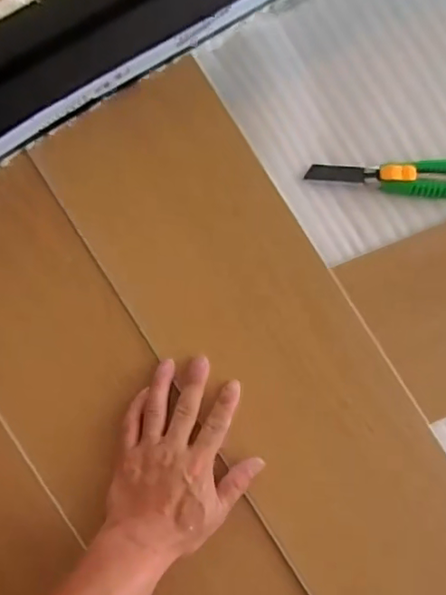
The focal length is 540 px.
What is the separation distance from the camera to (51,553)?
18.24 inches

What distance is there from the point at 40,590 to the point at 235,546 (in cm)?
18.4

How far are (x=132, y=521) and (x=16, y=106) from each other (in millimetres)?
392

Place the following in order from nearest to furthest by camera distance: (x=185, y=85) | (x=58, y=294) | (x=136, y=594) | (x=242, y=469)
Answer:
1. (x=136, y=594)
2. (x=242, y=469)
3. (x=58, y=294)
4. (x=185, y=85)

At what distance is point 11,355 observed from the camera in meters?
0.506

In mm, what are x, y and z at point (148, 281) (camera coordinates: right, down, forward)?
(-70, -11, 536)

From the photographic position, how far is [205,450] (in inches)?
18.13

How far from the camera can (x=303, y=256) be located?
53.9 cm

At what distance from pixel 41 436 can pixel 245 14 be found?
0.440 metres

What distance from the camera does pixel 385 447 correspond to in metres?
0.483

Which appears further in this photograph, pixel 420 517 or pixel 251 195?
pixel 251 195

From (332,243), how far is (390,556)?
0.306 metres

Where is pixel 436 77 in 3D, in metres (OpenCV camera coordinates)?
(0.215, -0.211, 0.586)

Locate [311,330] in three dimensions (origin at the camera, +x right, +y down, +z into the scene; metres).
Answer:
(0.086, 0.034, 0.518)

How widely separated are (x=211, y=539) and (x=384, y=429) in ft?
0.638

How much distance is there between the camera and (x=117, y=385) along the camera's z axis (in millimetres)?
501

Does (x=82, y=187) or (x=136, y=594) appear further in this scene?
(x=82, y=187)

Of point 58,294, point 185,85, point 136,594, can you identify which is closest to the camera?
point 136,594

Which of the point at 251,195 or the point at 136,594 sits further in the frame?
the point at 251,195

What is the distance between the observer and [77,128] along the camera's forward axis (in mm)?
558

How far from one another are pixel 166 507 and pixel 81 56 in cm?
42.2

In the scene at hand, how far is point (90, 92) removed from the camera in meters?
0.550

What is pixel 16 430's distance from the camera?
19.42 inches
